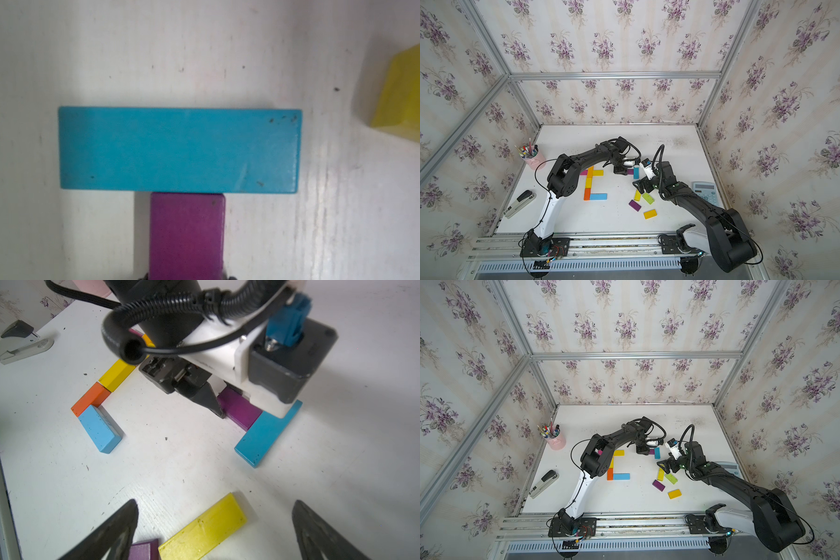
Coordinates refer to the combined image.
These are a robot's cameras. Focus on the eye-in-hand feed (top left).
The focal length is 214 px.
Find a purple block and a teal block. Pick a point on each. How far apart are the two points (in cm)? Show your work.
Purple block: pixel (185, 243), depth ≈ 8.3 cm
Teal block: pixel (179, 149), depth ≈ 7.8 cm
Offset in the image plane ≈ 3.4 cm
Depth offset = 8.3 − 7.8 = 0.5 cm
Total distance = √(offset in the image plane² + depth offset²) = √(3.4² + 0.5²) = 3.4 cm
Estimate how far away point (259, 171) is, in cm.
7.8
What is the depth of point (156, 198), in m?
0.082
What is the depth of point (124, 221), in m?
0.097
